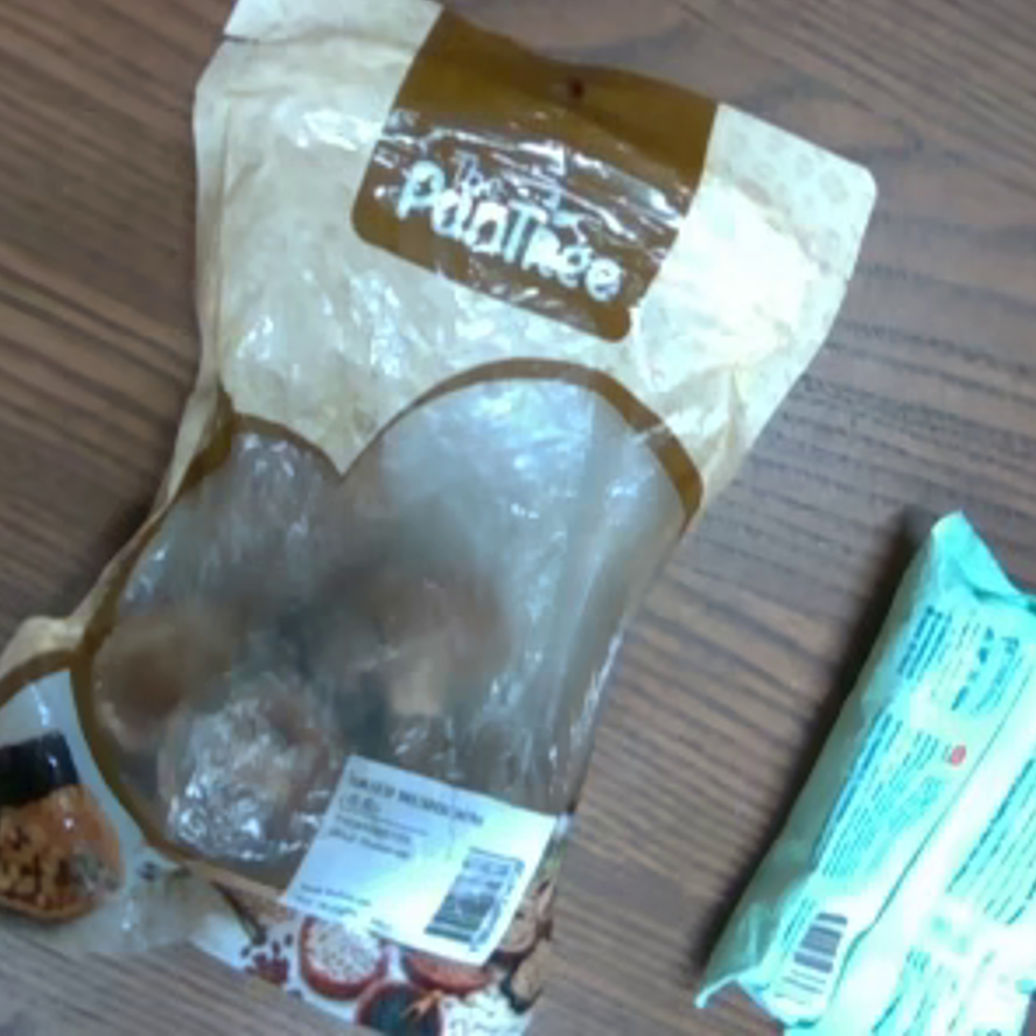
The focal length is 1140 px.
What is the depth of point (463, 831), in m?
0.24
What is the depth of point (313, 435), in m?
0.24
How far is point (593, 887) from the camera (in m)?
0.28
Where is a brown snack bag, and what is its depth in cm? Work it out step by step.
Location: (530, 250)
Opposite edges: (244, 968), (565, 68)
Size in the image = sqrt((565 - 244)^2 + (968 - 68)^2) = 956 px
Actual size: about 20.9 cm
Distance from the camera = focal length * actual size / size in the image = 1140 * 20.9 / 956 = 24.9 cm
